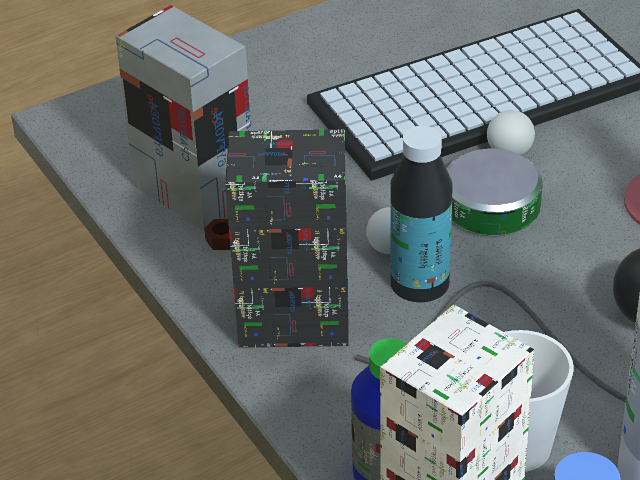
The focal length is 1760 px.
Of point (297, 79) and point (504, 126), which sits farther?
point (297, 79)

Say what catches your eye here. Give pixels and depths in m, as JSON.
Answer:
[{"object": "bottle", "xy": [420, 219], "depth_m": 1.388}, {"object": "box", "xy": [182, 110], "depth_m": 1.446}]

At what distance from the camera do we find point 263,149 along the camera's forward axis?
4.350 ft

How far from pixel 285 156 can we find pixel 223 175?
0.195 m

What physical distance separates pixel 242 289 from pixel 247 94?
0.194m

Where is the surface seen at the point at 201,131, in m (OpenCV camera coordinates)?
(-0.098, -0.090, 1.455)

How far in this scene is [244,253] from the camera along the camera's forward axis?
4.414ft

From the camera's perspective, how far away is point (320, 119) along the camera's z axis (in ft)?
5.360

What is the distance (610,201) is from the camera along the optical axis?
5.046 ft

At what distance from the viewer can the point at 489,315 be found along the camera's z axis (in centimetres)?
143.4

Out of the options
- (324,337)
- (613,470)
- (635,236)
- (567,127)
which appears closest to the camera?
(613,470)

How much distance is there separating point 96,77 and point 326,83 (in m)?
1.285

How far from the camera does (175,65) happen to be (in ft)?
4.685

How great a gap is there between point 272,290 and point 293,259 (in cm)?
3.7

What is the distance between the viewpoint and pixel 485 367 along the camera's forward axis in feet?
3.673

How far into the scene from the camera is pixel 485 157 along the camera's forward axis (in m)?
1.533

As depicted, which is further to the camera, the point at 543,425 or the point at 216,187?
the point at 216,187

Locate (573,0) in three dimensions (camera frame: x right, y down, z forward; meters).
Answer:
(0.256, -0.242, 1.775)
